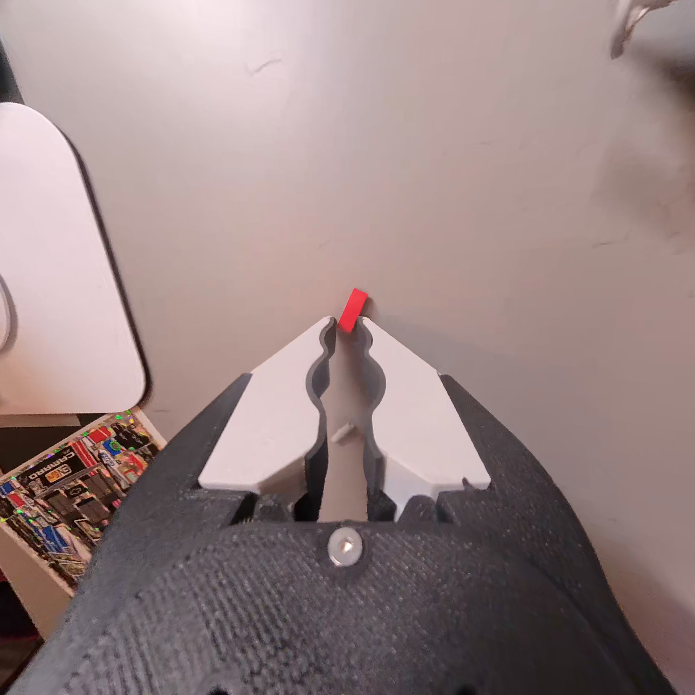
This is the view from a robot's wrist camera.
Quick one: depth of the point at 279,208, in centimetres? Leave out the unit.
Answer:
14.4
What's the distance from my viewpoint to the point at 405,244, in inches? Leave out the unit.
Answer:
5.6
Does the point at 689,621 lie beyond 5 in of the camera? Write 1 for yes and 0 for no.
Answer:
1
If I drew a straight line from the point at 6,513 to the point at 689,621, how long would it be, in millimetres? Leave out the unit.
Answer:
507
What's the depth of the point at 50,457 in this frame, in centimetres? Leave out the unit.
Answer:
21.7
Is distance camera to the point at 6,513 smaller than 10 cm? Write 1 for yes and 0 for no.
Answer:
0
